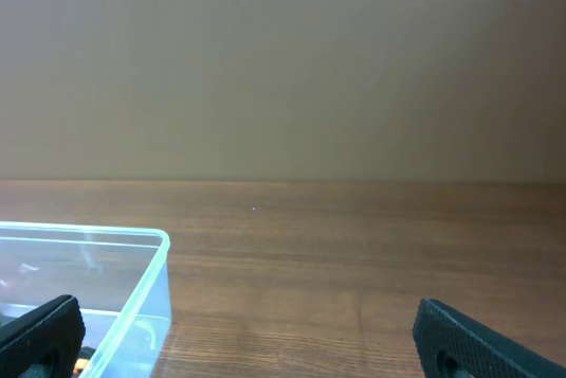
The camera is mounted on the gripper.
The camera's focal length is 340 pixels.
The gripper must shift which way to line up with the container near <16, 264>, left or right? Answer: It's left for the container near <16, 264>.
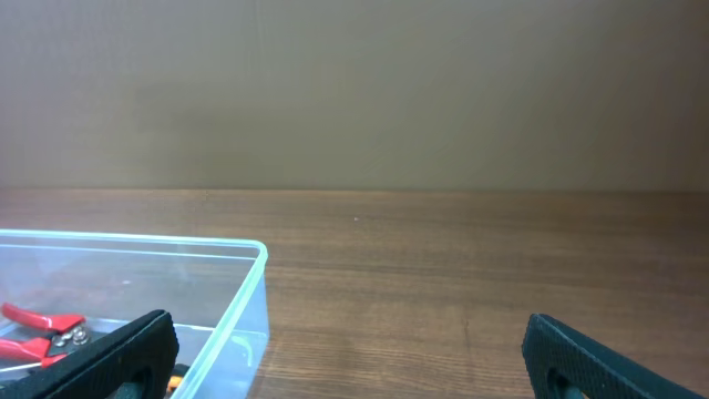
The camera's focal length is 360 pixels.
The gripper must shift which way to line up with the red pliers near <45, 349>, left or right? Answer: It's left for the red pliers near <45, 349>.
